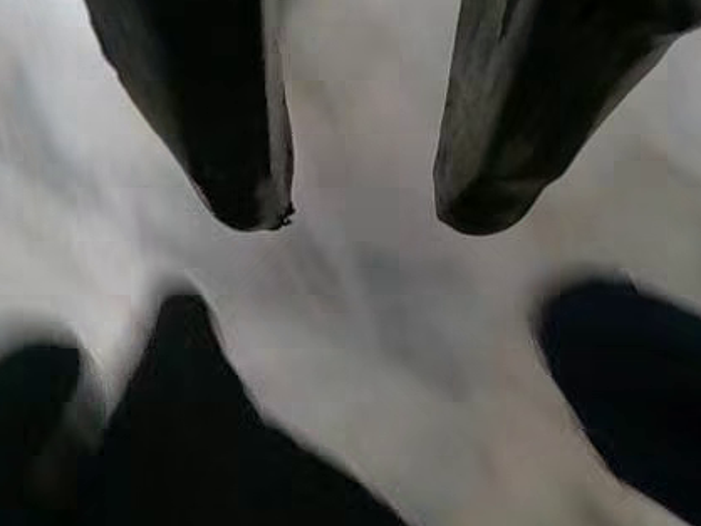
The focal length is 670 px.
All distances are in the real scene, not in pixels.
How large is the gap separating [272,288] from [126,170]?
178mm

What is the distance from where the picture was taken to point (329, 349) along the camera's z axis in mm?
692

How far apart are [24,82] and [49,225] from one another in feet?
0.421

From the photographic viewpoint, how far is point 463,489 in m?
0.788

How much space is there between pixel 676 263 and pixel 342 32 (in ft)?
1.535

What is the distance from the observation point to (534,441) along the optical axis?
0.788 meters

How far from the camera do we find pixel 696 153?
762 millimetres

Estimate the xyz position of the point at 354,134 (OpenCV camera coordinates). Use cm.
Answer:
(0.4, -12.3, 64.8)

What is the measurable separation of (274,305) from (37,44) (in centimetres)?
31.9

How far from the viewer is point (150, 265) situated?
63.9cm

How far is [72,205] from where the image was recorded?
24.32 inches

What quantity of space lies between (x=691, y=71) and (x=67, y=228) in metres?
0.677

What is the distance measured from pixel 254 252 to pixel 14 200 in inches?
8.81

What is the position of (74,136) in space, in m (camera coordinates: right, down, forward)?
(-0.252, -0.115, 0.608)

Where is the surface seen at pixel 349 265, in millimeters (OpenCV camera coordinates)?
(-1, 3, 673)

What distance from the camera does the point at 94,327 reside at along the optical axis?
0.642m

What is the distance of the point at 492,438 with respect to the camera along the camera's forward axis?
30.66 inches

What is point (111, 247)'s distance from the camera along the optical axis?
63.0 cm
